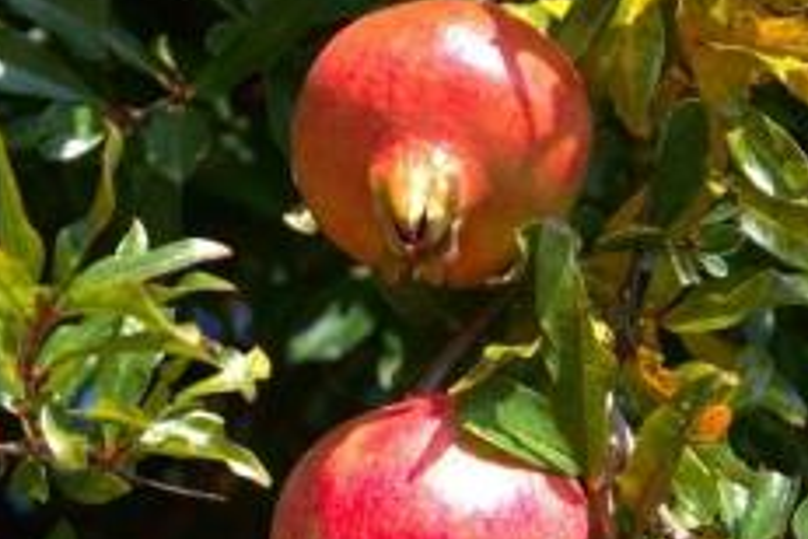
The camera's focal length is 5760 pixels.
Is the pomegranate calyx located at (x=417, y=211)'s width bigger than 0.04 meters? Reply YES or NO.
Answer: NO
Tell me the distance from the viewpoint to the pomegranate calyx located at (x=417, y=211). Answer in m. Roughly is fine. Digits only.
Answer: 1.4
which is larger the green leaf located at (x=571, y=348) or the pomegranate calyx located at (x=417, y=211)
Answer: green leaf
